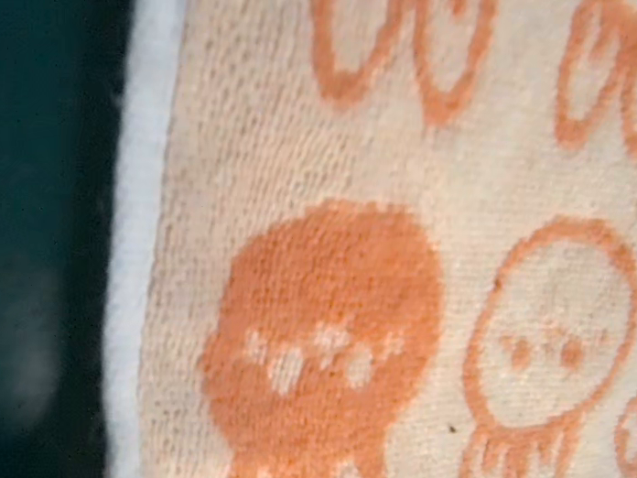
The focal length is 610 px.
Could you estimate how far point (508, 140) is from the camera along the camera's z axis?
122mm

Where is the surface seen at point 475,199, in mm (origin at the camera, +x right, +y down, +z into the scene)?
(26, -6, 121)

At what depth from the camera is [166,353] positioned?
0.09 metres

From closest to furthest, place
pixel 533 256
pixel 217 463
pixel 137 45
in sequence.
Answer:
pixel 137 45
pixel 217 463
pixel 533 256

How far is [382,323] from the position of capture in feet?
0.38

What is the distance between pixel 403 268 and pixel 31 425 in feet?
0.22

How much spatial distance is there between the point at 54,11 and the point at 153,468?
0.06 meters

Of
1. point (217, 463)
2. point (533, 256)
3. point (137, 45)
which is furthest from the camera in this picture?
point (533, 256)

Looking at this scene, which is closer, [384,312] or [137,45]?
[137,45]

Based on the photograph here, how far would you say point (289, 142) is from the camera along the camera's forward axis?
94 millimetres

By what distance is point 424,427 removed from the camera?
0.13m

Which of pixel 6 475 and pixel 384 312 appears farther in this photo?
pixel 384 312

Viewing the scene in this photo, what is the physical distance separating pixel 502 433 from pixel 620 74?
0.07m

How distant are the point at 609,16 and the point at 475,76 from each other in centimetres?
3.3

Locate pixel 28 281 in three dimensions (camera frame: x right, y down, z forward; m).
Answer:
(-0.040, 0.005, 0.077)

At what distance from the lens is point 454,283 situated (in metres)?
0.12

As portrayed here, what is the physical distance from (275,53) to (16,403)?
0.06 meters

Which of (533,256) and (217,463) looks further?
(533,256)

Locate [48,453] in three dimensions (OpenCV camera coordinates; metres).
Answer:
(-0.041, 0.031, 0.085)

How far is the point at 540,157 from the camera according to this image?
129 mm

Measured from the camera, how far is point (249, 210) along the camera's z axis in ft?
0.30

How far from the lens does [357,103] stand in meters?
0.10
